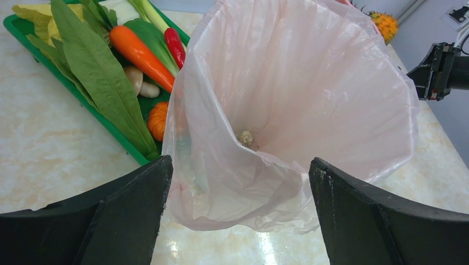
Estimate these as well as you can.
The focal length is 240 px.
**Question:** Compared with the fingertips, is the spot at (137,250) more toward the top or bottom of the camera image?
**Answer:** Bottom

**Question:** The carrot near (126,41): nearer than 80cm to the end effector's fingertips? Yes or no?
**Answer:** Yes

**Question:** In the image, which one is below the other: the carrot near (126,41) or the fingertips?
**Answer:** The fingertips

